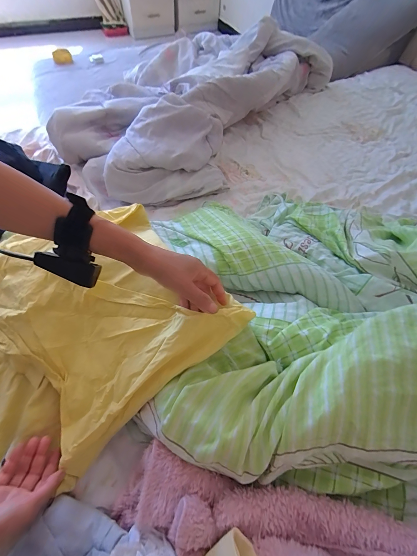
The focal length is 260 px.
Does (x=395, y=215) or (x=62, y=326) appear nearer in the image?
(x=62, y=326)

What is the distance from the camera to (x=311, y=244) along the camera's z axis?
1.766ft

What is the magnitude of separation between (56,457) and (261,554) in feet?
0.985

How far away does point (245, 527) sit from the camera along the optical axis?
30.0 centimetres

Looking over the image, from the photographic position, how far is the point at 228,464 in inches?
11.93

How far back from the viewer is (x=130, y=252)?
0.296 meters

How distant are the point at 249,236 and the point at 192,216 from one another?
179mm

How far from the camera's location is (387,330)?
0.330 meters

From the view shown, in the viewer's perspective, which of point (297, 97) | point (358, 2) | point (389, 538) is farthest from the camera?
point (358, 2)

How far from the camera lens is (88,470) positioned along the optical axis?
38.9 centimetres

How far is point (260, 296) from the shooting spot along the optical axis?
1.716 feet

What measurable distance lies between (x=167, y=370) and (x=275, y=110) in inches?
42.42

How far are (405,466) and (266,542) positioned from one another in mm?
192

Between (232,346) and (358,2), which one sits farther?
(358,2)

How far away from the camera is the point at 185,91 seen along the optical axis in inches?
29.21

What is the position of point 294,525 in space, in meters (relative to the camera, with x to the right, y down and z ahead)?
(0.100, 0.288, 0.304)

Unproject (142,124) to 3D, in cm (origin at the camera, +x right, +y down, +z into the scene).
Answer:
(-17.9, -41.1, 67.7)

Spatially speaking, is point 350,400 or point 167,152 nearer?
point 350,400

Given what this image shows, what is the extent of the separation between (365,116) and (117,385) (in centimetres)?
129.3

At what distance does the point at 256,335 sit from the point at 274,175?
59.5cm

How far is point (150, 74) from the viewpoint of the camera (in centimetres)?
106.9

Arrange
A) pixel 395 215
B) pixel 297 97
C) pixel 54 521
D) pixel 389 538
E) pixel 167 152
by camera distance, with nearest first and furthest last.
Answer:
1. pixel 389 538
2. pixel 54 521
3. pixel 167 152
4. pixel 395 215
5. pixel 297 97

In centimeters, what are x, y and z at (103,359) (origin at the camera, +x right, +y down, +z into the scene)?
(-16.2, 12.6, 39.3)
